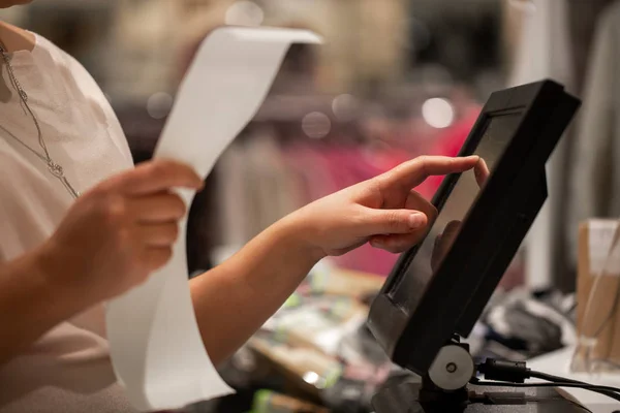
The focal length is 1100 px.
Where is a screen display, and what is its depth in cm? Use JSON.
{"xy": [453, 213], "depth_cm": 103.1}
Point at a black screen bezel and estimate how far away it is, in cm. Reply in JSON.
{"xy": [496, 192], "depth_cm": 90.3}
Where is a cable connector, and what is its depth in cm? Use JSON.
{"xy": [504, 371], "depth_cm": 108.3}
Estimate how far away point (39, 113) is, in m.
1.03
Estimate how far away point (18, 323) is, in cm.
83.2
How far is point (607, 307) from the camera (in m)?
1.34
